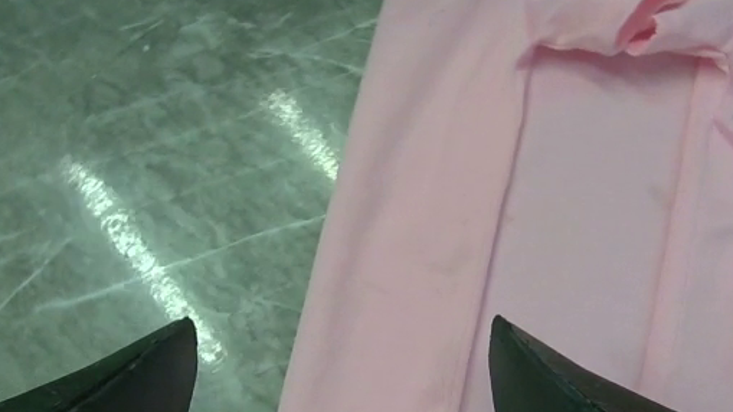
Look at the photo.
### In which lateral direction, left or right, does the fabric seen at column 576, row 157 sit relative to the gripper? Tell me briefly.
Right, I think.

### how much further forward from the fingertips to the fabric
Answer in centimeters. Tell me briefly.
16.9cm along the approach axis.

